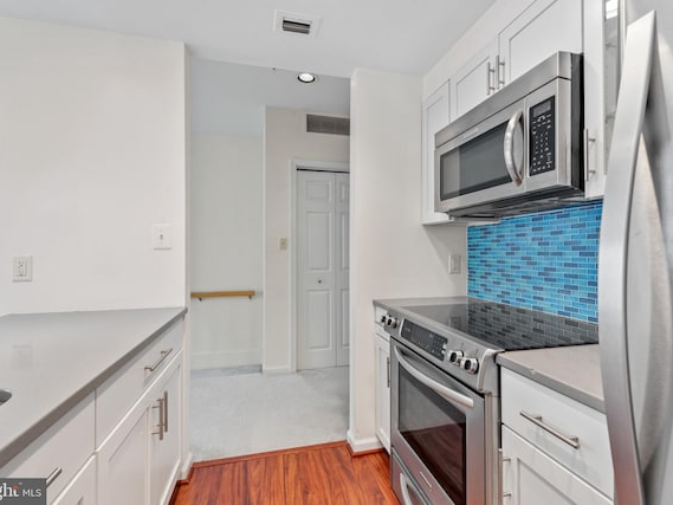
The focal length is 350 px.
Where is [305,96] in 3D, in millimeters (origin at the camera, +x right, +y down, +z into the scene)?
(-263, -1343, 3021)

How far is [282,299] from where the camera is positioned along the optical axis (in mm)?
3421

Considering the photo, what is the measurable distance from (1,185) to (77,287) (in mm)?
582

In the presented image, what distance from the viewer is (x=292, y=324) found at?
3427 mm

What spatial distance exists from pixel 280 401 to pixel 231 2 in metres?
2.59

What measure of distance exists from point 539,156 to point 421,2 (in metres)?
0.94

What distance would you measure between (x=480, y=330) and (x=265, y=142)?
2715mm

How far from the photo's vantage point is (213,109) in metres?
3.18

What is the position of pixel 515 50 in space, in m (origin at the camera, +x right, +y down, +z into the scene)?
(0.71, -0.80, 1.38)

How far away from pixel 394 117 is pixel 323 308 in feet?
6.74

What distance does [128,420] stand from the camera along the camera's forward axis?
3.59 ft

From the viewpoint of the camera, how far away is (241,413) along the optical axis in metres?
2.59

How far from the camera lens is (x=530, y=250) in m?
1.74

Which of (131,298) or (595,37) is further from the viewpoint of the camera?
(131,298)

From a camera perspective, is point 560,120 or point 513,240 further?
point 513,240

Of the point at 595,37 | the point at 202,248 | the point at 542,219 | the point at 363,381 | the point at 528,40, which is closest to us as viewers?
the point at 595,37

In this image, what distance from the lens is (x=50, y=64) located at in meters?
1.73

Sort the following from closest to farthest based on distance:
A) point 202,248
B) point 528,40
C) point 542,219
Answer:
1. point 528,40
2. point 542,219
3. point 202,248

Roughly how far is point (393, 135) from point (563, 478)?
181 cm

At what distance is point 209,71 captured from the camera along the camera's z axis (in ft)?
8.33

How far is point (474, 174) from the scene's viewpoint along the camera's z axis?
149cm

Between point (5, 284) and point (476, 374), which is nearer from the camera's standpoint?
point (476, 374)

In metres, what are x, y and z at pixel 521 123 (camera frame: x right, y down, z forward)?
(0.63, -0.44, 1.19)
